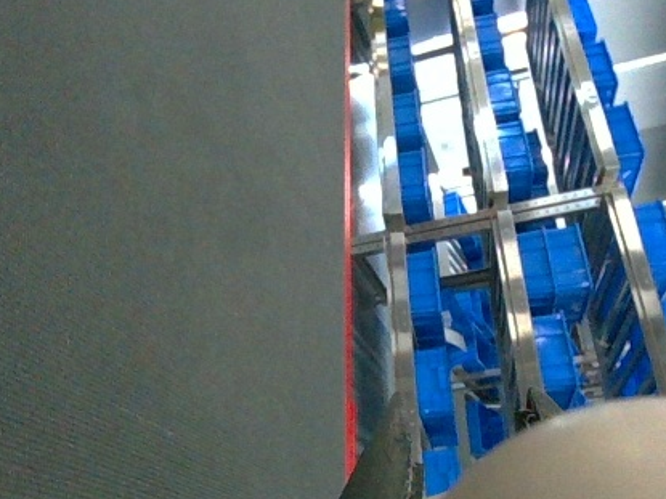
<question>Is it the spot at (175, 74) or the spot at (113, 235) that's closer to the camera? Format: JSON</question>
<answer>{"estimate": "spot at (113, 235)"}</answer>
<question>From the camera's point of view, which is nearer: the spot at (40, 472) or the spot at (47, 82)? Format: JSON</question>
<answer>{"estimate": "spot at (40, 472)"}</answer>
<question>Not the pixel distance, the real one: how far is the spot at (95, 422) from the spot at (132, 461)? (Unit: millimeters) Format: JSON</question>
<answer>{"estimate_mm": 30}</answer>
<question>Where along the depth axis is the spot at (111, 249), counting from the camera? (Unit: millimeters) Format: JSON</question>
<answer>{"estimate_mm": 329}</answer>
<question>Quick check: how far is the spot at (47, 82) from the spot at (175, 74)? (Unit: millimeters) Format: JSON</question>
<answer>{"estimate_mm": 131}</answer>
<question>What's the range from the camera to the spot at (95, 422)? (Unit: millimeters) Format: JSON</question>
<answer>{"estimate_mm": 290}</answer>
